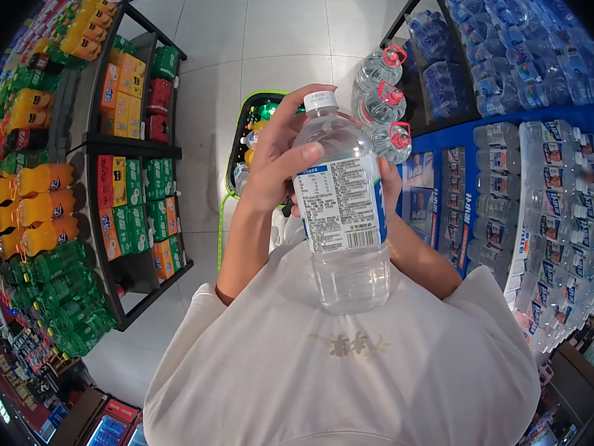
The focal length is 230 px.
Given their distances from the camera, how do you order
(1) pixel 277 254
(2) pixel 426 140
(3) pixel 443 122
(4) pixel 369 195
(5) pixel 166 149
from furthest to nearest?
(5) pixel 166 149 → (2) pixel 426 140 → (3) pixel 443 122 → (1) pixel 277 254 → (4) pixel 369 195

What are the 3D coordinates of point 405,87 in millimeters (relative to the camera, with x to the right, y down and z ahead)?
(664, -856, 1128)

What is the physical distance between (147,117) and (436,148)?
1.507 meters

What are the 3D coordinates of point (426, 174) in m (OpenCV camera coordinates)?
(0.676, -0.263, 1.048)

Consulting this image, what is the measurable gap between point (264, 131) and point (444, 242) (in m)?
0.976

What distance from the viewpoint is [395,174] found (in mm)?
206

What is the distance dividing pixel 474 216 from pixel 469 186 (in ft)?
0.348

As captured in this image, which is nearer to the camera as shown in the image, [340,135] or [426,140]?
[340,135]

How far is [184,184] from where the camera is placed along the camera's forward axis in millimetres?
1441

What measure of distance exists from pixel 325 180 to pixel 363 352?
0.515 feet

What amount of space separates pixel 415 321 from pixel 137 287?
4.445 feet

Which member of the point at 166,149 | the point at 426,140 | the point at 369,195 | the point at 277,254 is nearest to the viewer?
the point at 369,195

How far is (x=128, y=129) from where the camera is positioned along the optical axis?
2.627 feet

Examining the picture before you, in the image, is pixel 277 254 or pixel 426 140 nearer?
pixel 277 254

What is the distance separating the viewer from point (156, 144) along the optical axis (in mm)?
1133

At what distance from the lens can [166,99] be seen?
1.124 meters

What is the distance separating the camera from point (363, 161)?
0.574 ft

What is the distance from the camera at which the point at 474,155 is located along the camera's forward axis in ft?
1.924

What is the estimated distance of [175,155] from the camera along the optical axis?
132.6 centimetres

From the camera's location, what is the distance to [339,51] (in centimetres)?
120.7

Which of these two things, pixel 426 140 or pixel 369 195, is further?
pixel 426 140

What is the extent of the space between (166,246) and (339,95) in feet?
4.543

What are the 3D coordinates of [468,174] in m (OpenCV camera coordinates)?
(0.610, -0.186, 0.638)
